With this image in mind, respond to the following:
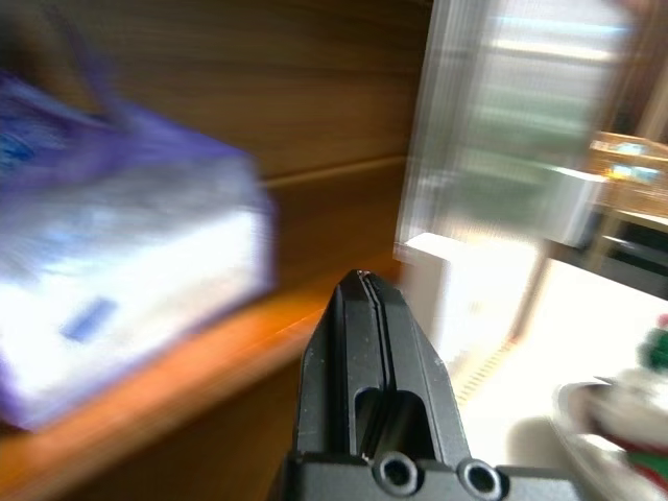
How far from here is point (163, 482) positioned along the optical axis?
0.414ft

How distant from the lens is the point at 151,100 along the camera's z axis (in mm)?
103

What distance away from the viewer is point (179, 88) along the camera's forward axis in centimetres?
10.7

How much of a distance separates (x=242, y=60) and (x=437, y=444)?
0.360 ft

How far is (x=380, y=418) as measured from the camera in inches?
2.79

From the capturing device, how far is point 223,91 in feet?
0.381

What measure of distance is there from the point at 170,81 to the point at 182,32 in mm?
13

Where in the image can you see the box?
[125,272]

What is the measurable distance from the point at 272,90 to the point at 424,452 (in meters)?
0.109

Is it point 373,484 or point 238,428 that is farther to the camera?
point 238,428

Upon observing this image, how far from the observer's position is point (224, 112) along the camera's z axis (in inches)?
4.65

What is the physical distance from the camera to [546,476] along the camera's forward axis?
6.2cm

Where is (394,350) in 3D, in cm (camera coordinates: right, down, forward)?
(1.1, 1.8, 7.5)

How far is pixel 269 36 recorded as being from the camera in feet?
0.402

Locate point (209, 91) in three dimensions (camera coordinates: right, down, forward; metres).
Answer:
(-0.034, -0.045, 0.113)
